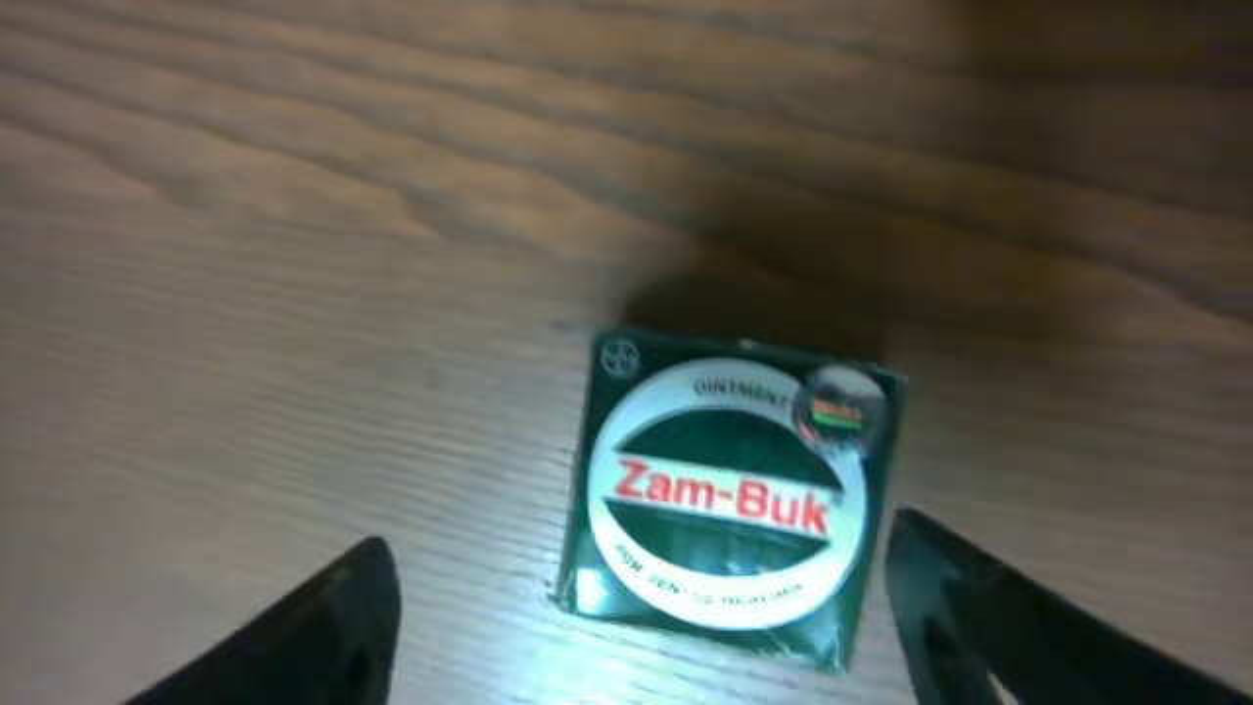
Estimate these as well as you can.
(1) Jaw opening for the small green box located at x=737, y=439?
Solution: about 6cm
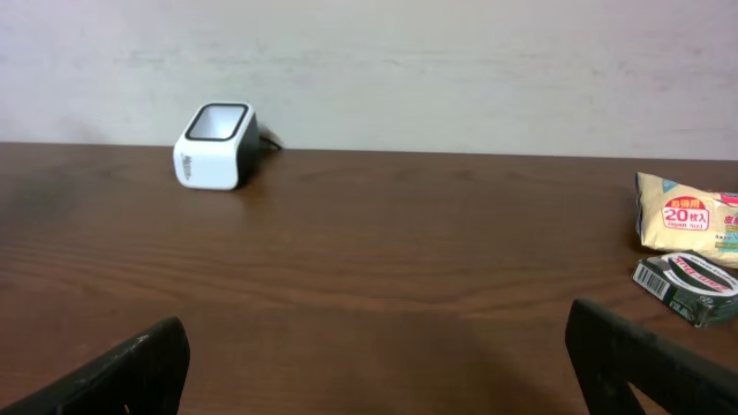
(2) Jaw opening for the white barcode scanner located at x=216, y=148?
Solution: about 12cm
